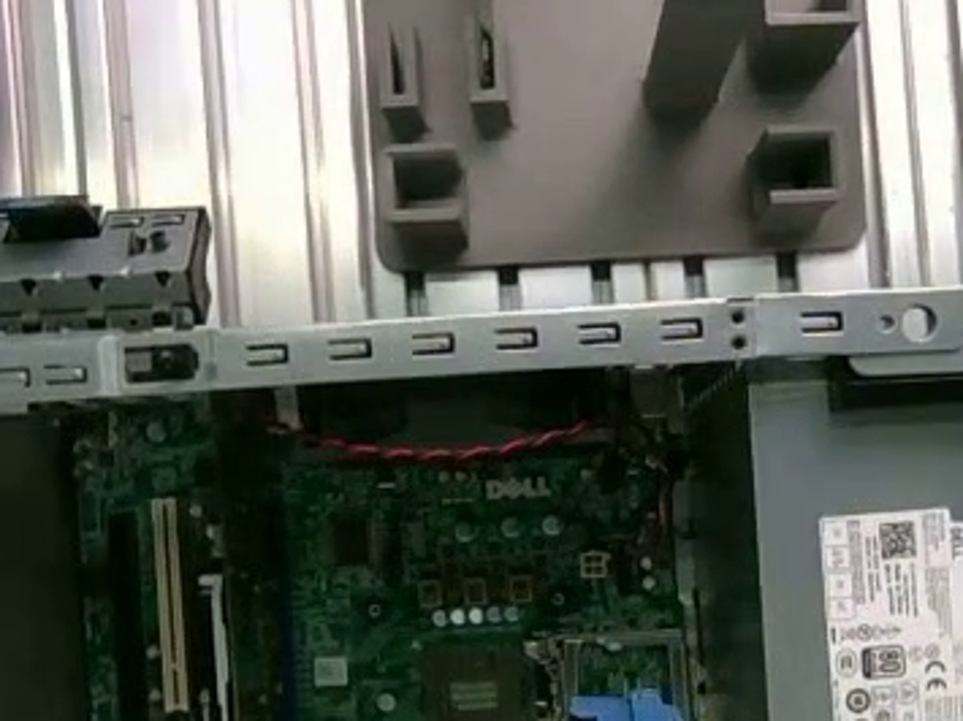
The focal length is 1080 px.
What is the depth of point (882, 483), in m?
0.30
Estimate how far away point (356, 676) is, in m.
0.44
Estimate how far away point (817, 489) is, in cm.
30.3
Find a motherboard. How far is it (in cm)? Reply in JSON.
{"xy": [343, 641], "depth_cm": 43.8}
